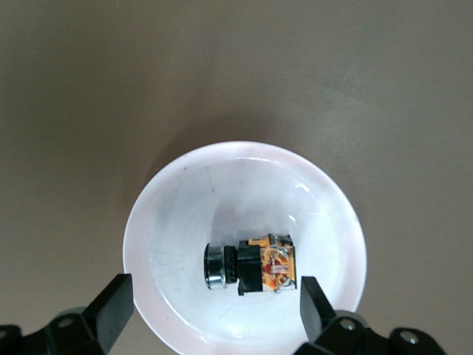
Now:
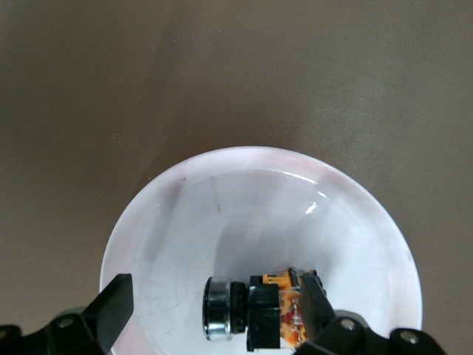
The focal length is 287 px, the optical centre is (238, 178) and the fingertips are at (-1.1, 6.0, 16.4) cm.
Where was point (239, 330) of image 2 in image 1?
[231, 279]
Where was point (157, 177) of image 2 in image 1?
[163, 168]
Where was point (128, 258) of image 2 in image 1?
[143, 234]
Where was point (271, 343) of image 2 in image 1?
[256, 288]
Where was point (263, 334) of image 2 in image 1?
[250, 282]
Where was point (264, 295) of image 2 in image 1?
[249, 253]
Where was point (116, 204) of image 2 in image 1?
[131, 190]
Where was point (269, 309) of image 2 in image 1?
[253, 262]
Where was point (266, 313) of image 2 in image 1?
[251, 265]
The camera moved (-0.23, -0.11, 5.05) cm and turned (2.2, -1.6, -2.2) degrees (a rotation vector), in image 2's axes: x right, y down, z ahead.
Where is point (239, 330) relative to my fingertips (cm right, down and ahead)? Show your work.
In image 1: (231, 279)
Lens distortion: small
With the camera's turn undone = (231, 279) rotated by (-2.2, 1.6, 2.2) degrees = (235, 291)
Parallax in y = 291 − 330 = -39 px
Pixels from centre = 291 − 178 = 113 px
Depth = (focal length × move down − pixels from centre × move ahead) / parallax = (287 × (-0.11) − 113 × 5.05) / (-39) = (-31.57 − 570.65) / (-39) = -602.22 / (-39) = 15.4 cm
Right of the camera = (x − centre x) × depth / focal length = (239 − 238) × 15.4 / 287 = 0.1 cm
Down from the camera = (y − centre y) × depth / focal length = (330 − 178) × 15.4 / 287 = 8.2 cm
Offset = (right, down, depth) − fingertips = (0.1, 8.2, 15.4) − (-1.1, 6.0, 16.4) = (1.2, 2.2, -1.0) cm
If I closed now, would that point be between the fingertips? no
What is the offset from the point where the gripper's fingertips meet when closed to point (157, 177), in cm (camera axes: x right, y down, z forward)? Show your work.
In image 1: (163, 168)
Lens distortion: small
With the camera's turn undone = (163, 168) rotated by (-2.2, 1.6, 2.2) degrees = (172, 176)
Parallax in x = 172 − 157 = 15 px
Pixels from centre = 172 − 238 = -66 px
Depth = (focal length × move right − pixels from centre × move ahead) / parallax = (287 × (-0.23) − (-66) × 5.05) / 15 = (-66.01 − (-333.3)) / 15 = 267.29 / 15 = 17.8 cm
Right of the camera = (x − centre x) × depth / focal length = (157 − 238) × 17.8 / 287 = -5.0 cm
Down from the camera = (y − centre y) × depth / focal length = (177 − 178) × 17.8 / 287 = -0.1 cm
Offset = (right, down, depth) − fingertips = (-5.0, -0.1, 17.8) − (-1.1, 6.0, 16.4) = (-3.9, -6.1, 1.4) cm
If I closed now, would that point be between the fingertips? no
